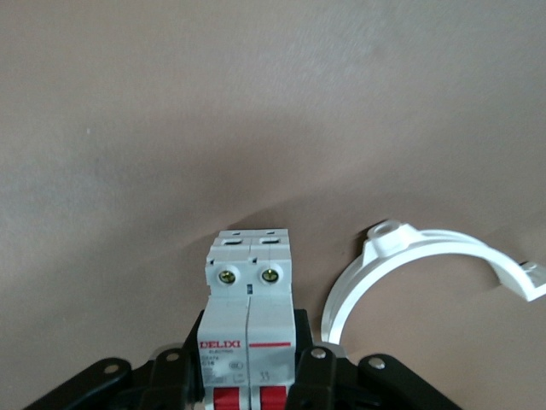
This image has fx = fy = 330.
<question>From this vantage point, how far off is pixel (215, 160)?</question>
<answer>about 6.7 inches</answer>
<question>Check whether the distance from the camera to the circuit breaker is below 10 inches. Write 1 for yes and 0 for no.</question>
<answer>1</answer>
